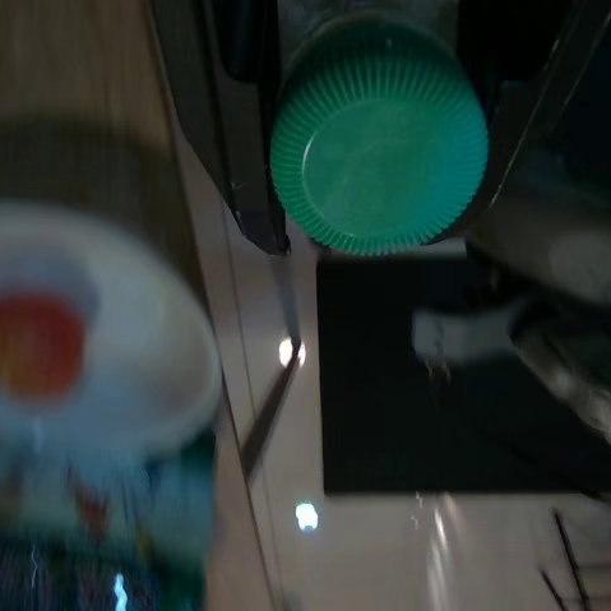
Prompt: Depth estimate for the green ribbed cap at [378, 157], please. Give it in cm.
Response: roughly 6.6 cm

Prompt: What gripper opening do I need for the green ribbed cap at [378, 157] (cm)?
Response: roughly 2.8 cm

